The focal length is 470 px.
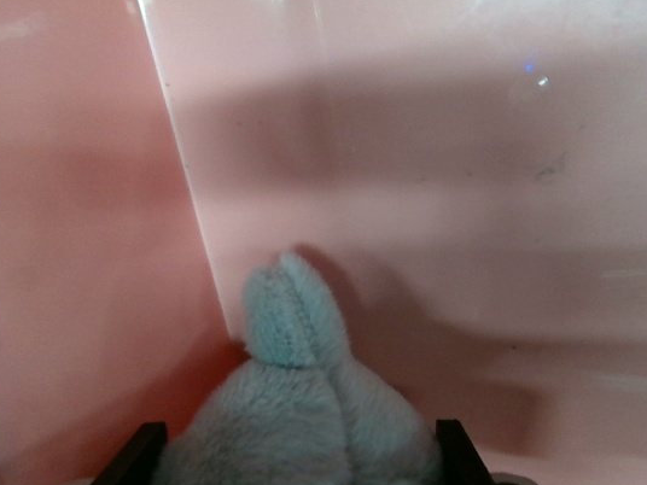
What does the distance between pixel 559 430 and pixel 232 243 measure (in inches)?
4.92

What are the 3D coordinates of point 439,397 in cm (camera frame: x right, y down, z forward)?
(4.0, 5.3, 15.8)

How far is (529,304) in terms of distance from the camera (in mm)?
133

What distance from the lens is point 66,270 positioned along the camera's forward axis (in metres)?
0.127

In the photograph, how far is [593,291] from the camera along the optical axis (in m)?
0.124

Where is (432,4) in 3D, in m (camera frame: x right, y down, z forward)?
(0.026, -0.057, 0.113)

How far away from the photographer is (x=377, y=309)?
0.504ft

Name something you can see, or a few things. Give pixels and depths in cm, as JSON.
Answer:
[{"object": "pink bin", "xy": [52, 210], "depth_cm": 12.3}, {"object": "pale teal plush toy", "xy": [299, 433], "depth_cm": 12.3}]

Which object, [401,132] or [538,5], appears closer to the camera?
[538,5]

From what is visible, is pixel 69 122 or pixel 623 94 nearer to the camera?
pixel 623 94

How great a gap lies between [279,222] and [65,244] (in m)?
0.062

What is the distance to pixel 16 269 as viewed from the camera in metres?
0.115

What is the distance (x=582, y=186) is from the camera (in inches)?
4.55

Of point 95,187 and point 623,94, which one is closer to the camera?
point 623,94

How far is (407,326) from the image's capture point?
0.152 m

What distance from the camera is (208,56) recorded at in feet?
0.465

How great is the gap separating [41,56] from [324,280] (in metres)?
0.100

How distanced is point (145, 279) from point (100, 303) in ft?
0.057
